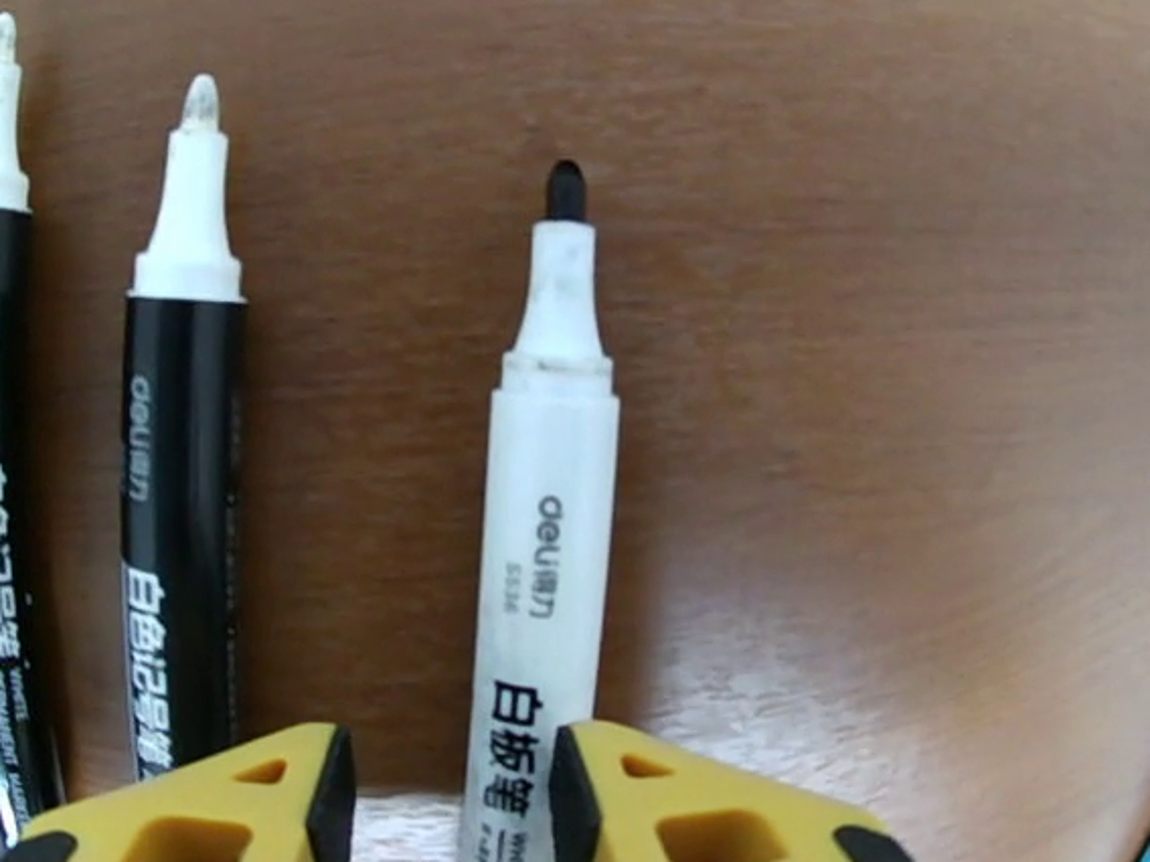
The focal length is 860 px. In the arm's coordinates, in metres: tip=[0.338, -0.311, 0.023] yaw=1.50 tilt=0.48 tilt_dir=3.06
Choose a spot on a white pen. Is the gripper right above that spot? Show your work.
White pen: at (555, 409)
Spot straight below the gripper: (481, 740)
Gap right in the picture ≈ 0.008 m
Gap up in the picture ≈ 0.040 m
Picture right, in the arm's axes = (cos(yaw), sin(yaw)) = (cos(1.50), sin(1.50)) = (0.071, 0.997)
Picture up, in the arm's axes = (-sin(yaw), cos(yaw)) = (-0.997, 0.071)
Move = gap right * picture right + gap up * picture up = 0.008 * (0.071, 0.997) + 0.040 * (-0.997, 0.071) = (-0.039, 0.011) m
Goal = tip + move = (0.338, -0.311) + (-0.039, 0.011) = (0.299, -0.300) m
Distance to move = sqrt((-0.039)^2 + 0.011^2) = 0.041 m
Lined up (within 0.02 m)? 0.041 >= 0.02, so no
